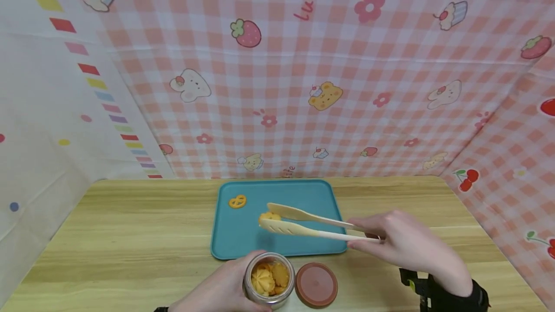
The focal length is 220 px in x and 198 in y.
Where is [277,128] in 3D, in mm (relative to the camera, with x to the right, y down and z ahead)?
(-5, -69, 481)

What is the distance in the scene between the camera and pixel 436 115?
1.595ft

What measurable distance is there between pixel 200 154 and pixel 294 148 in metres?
0.235

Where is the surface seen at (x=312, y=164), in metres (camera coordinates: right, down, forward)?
(0.092, 0.027, 0.598)

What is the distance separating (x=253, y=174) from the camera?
609mm

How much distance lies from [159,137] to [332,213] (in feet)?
1.491

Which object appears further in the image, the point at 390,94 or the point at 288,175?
the point at 288,175

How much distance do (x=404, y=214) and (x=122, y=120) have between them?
21.37 inches

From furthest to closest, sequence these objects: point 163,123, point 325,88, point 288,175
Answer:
point 288,175 > point 163,123 > point 325,88

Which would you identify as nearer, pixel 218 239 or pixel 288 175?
pixel 218 239

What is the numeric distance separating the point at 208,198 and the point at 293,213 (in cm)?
28.0

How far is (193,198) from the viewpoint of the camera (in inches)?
22.29

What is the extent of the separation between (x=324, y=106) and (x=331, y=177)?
0.273m

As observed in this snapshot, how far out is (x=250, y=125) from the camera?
0.468m

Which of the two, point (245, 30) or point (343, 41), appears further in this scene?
point (343, 41)

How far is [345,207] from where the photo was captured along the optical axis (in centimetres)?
55.4

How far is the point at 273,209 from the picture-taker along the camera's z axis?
15.75 inches

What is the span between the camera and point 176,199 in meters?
0.555

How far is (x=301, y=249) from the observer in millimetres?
478

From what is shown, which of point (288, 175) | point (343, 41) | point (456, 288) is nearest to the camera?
point (456, 288)

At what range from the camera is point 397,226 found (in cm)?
30.7

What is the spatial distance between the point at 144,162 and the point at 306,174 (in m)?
0.430

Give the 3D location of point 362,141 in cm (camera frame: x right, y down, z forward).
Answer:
(20.5, -4.0, 53.3)
